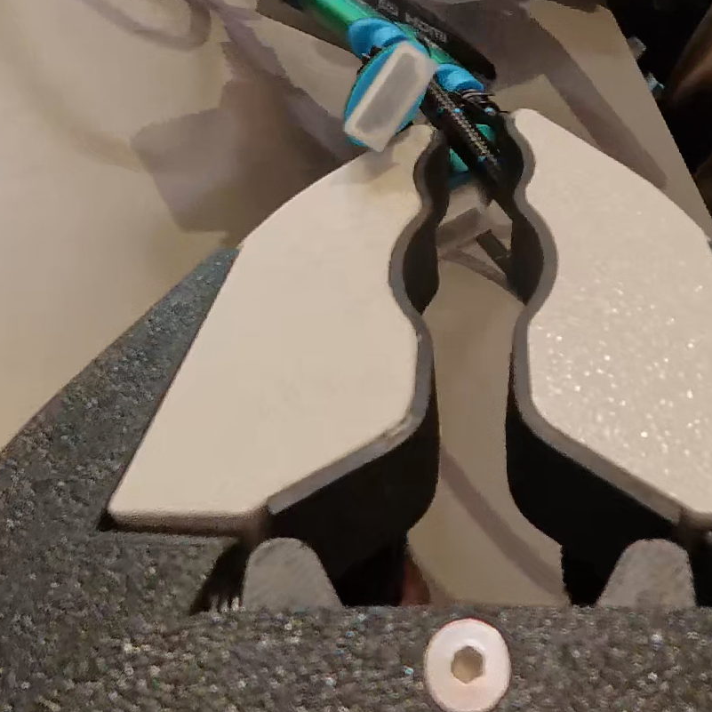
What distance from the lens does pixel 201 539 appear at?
7.1cm

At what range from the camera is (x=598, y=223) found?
92 mm

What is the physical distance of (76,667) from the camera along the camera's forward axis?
0.06 m

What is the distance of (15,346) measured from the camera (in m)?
0.17

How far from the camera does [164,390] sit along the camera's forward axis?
82 millimetres

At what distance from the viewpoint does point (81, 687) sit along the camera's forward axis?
6.0 centimetres

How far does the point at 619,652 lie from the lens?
55mm

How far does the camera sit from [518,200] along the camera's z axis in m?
0.10

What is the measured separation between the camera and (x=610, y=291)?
0.08 m
